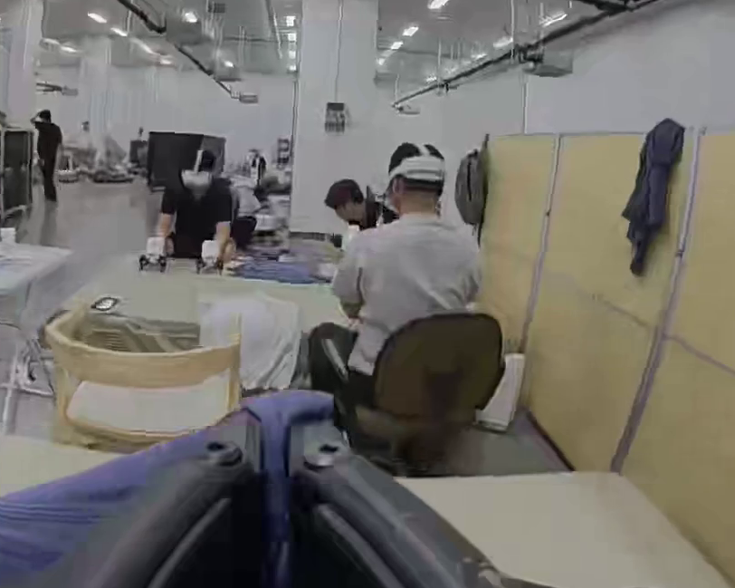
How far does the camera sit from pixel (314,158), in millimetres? 6370 millimetres.
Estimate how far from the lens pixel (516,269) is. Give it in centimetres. 272.9 centimetres.
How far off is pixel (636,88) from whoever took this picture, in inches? 266.5 inches.
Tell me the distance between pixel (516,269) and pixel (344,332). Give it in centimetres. 120.6 centimetres.
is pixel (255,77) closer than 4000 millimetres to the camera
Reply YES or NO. NO.
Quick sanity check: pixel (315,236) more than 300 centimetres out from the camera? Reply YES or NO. YES.
